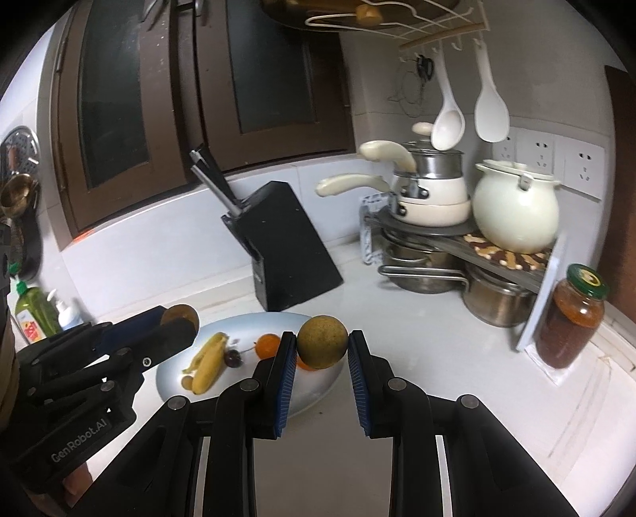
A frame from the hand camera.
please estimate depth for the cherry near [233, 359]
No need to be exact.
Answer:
About 34 centimeters
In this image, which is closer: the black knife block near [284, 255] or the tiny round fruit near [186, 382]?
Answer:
The tiny round fruit
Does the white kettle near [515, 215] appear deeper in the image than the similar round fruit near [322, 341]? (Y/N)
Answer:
Y
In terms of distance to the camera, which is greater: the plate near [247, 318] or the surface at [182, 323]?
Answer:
The plate near [247, 318]
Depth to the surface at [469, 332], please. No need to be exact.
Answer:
About 35 centimeters
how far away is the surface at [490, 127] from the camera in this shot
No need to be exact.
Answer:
About 27 centimeters
